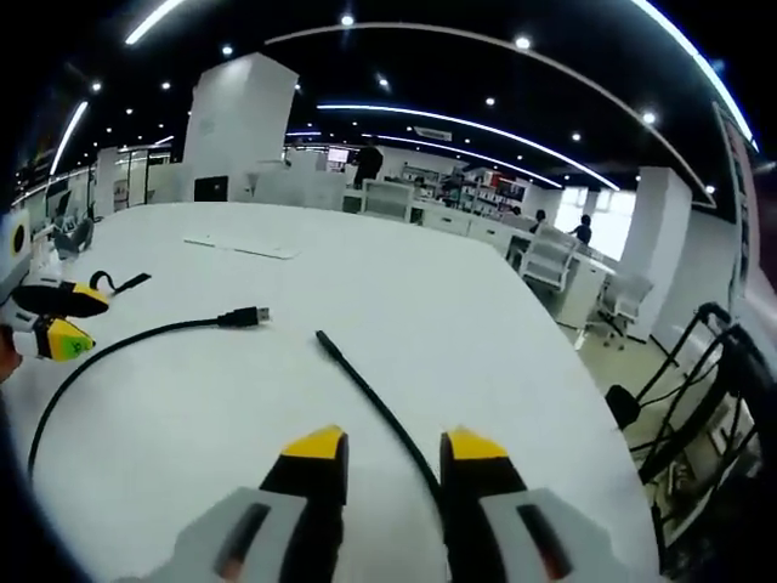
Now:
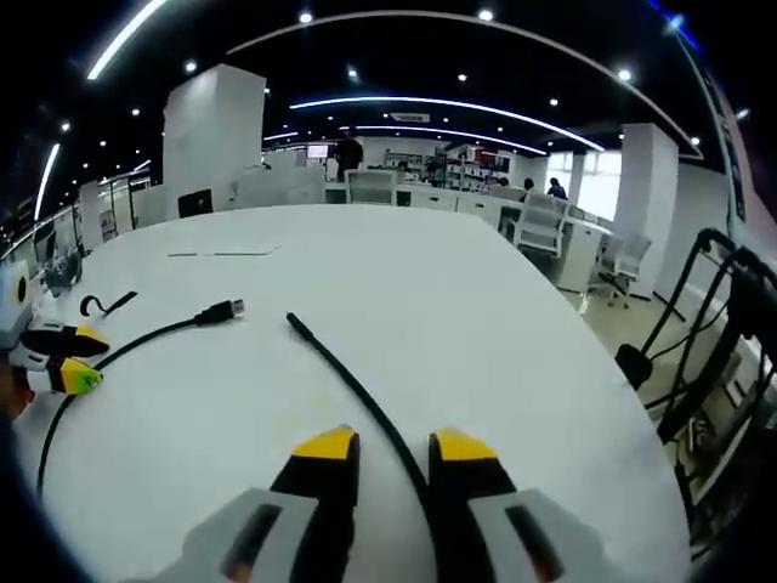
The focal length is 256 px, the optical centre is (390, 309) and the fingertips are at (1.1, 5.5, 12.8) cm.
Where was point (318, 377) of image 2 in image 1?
[340, 394]
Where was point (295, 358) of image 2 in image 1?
[317, 373]
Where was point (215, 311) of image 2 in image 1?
[239, 315]
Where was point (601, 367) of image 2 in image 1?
[592, 405]
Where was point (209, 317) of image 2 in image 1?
[232, 320]
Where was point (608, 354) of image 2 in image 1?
[599, 392]
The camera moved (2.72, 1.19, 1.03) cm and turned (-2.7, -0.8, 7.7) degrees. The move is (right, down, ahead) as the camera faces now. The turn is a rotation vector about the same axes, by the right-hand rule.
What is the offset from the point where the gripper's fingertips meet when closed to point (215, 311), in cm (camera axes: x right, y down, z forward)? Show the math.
Match in image 1: (239, 315)
Lens distortion: too large to triangulate
Depth by eye ≈ 19.5 cm
Right of the camera ≈ -16.1 cm
Down from the camera ≈ 0.2 cm
From the fingertips = (right, down, depth) - fingertips = (-16.1, 0.2, 19.5) - (1.1, 5.5, 12.8) = (-17.2, -5.3, 6.7) cm
Is that point where the fingertips would close? no
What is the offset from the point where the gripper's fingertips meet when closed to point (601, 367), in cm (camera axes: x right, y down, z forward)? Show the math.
Match in image 1: (592, 405)
Lens distortion: too large to triangulate
Depth by eye ≈ 16.7 cm
Right of the camera ≈ 18.8 cm
Down from the camera ≈ 5.1 cm
From the fingertips = (right, down, depth) - fingertips = (18.8, 5.1, 16.7) - (1.1, 5.5, 12.8) = (17.7, -0.4, 3.9) cm
Is that point where the fingertips would close? no
